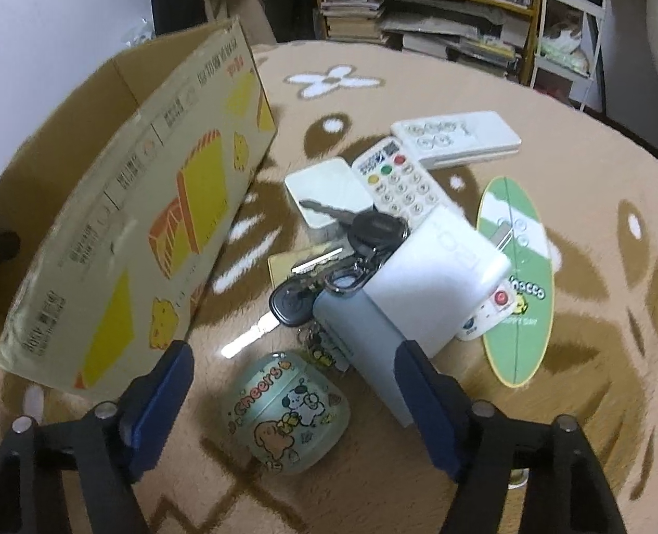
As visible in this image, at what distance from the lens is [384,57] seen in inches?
13.73

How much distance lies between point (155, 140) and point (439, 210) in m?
0.142

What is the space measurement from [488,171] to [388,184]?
9.0 cm

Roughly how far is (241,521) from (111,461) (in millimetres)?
119

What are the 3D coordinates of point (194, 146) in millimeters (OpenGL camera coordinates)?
(-72, 66, -156)

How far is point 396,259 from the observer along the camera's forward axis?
0.160 meters

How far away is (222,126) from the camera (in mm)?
178

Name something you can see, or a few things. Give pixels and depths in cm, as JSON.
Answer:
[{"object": "blanket", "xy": [399, 513], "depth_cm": 12.2}, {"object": "round tin", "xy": [285, 414], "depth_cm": 13.5}, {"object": "cardboard box", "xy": [129, 248], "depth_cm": 12.4}, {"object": "white box", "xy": [420, 289], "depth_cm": 15.0}]

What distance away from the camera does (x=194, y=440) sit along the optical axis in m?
0.149

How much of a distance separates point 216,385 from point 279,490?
0.069m

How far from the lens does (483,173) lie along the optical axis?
0.223m

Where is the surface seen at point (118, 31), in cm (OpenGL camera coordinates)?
(-70.0, 82.1, -70.4)

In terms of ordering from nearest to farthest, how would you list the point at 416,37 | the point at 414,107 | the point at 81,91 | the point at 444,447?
the point at 444,447, the point at 81,91, the point at 414,107, the point at 416,37

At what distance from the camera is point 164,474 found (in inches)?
5.39

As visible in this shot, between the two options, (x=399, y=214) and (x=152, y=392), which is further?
(x=399, y=214)

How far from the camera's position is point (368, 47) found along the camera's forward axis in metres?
0.379

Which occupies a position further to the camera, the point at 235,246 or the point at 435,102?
the point at 435,102

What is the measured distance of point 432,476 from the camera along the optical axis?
131mm
